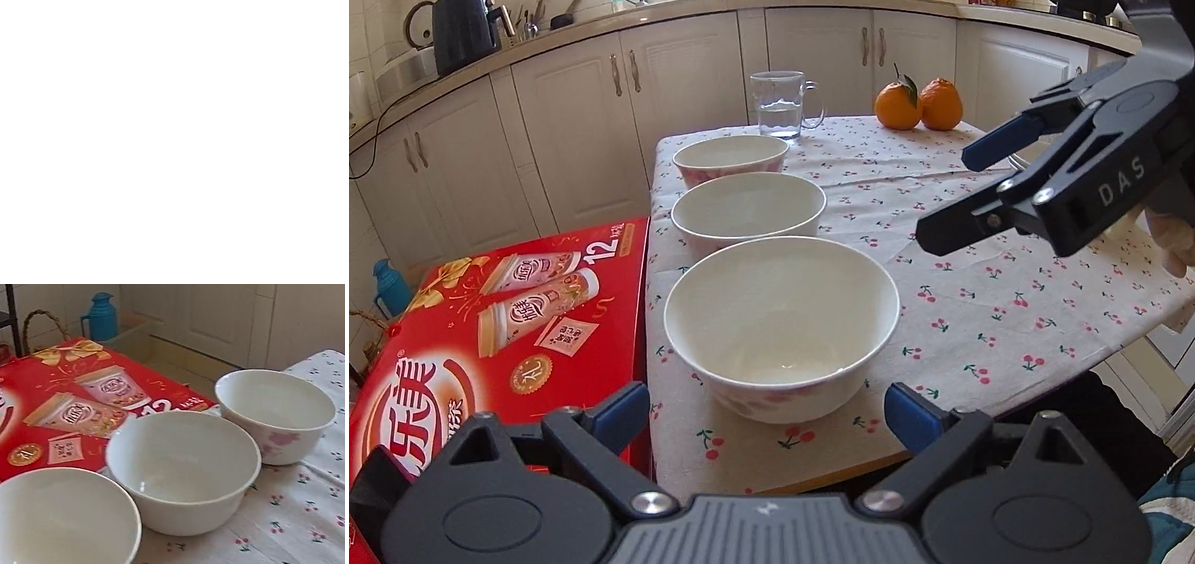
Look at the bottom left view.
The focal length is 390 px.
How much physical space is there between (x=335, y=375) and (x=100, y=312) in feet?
4.214

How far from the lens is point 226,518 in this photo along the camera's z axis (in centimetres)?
27.0

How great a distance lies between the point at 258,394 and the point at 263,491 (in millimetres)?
109

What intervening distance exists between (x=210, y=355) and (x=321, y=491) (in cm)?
139.7

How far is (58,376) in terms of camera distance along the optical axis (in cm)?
55.4

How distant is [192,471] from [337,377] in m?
0.301

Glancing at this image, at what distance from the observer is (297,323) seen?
1.311 metres

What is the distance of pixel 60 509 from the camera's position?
0.259 metres

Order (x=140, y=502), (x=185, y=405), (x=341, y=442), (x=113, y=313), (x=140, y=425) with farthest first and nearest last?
1. (x=113, y=313)
2. (x=185, y=405)
3. (x=341, y=442)
4. (x=140, y=425)
5. (x=140, y=502)

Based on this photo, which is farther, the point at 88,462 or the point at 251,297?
the point at 251,297

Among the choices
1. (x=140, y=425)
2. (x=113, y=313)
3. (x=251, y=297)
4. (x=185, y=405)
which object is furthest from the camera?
(x=113, y=313)

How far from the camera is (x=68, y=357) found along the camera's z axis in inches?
23.64

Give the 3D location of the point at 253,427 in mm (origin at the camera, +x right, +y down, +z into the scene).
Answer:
(63, 2, 304)

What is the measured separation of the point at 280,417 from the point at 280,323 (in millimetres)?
1077

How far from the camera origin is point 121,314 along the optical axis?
1906 millimetres

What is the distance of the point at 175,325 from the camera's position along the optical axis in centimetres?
175.0

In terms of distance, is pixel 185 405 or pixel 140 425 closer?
pixel 140 425

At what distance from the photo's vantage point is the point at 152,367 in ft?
5.928

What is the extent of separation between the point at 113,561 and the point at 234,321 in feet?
4.559

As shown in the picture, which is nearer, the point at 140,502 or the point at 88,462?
the point at 140,502

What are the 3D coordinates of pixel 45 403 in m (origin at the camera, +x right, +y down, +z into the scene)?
(-0.165, -0.030, 0.496)

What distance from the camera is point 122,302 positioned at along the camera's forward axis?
1.924 m

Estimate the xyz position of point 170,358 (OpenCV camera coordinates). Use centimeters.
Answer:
(-1.3, -30.8, 182.7)
